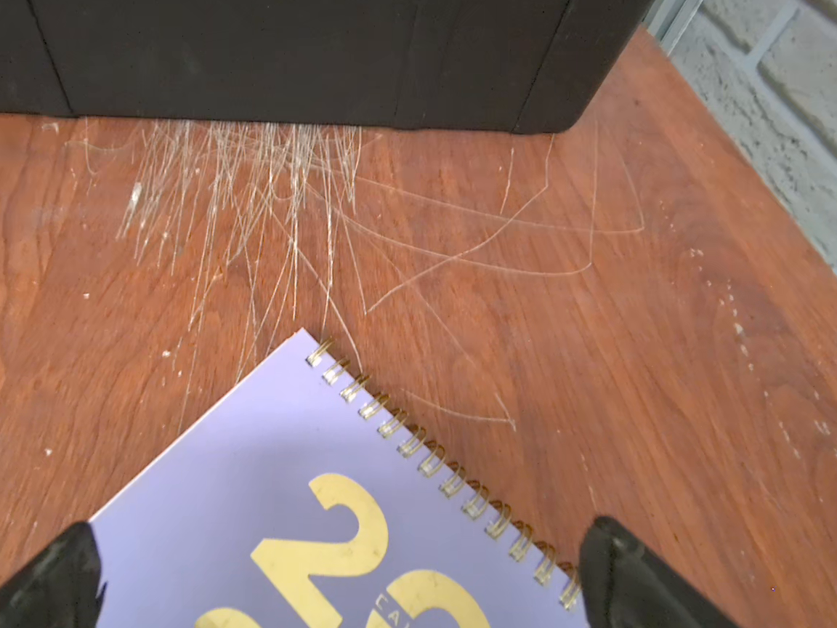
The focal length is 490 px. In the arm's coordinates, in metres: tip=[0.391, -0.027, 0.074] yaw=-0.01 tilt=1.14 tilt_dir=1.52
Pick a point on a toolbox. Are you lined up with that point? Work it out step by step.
Toolbox: at (199, 8)
Where the gripper would land if lowered straight down: (331, 591)
Offset right in the picture ≈ -0.065 m
Offset up in the picture ≈ 0.187 m
Picture right, in the arm's axes = (cos(yaw), sin(yaw)) = (cos(-0.01), sin(-0.01)) = (1.000, -0.010)
Picture up, in the arm's axes = (-sin(yaw), cos(yaw)) = (0.010, 1.000)
Move = offset right × picture right + offset up × picture up = -0.065 × (1.000, -0.010) + 0.187 × (0.010, 1.000) = (-0.063, 0.188) m
New position = tip + move = (0.391, -0.027) + (-0.063, 0.188) = (0.328, 0.161) m
Distance to move = √((-0.063)² + 0.188²) = 0.198 m
Lined up (within 0.02 m)? 0.198 ≥ 0.02, so no
